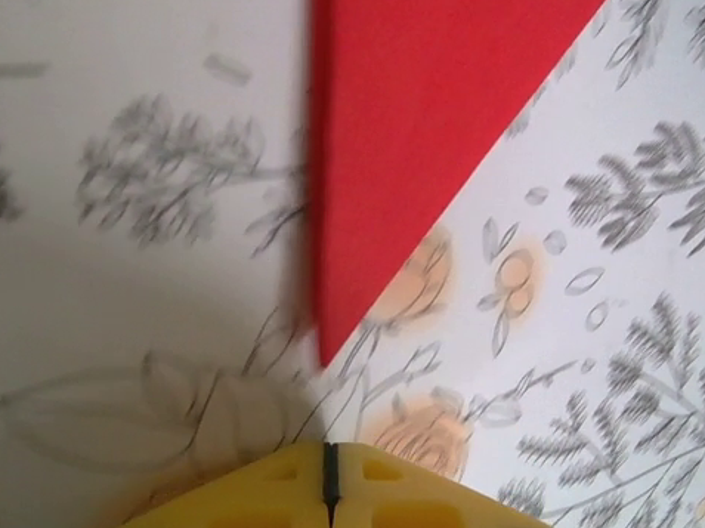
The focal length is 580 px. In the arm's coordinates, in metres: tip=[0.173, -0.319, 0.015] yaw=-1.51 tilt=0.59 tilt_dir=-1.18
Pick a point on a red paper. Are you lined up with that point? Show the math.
Red paper: at (448, 8)
Where the gripper would land: (321, 461)
Error right in the picture ≈ 0.022 m
Error up in the picture ≈ 0.071 m
Picture right, in the arm's axes = (cos(yaw), sin(yaw)) = (cos(-1.51), sin(-1.51)) = (0.061, -0.998)
Picture up, in the arm's axes = (-sin(yaw), cos(yaw)) = (0.998, 0.061)
Move = error right × picture right + error up × picture up = 0.022 × (0.061, -0.998) + 0.071 × (0.998, 0.061) = (0.072, -0.018) m
Target = tip + move = (0.173, -0.319) + (0.072, -0.018) = (0.245, -0.337) m
Distance to move = √(0.072² + (-0.018)²) = 0.074 m
Lined up (within 0.02 m)? 0.074 ≥ 0.02, so no
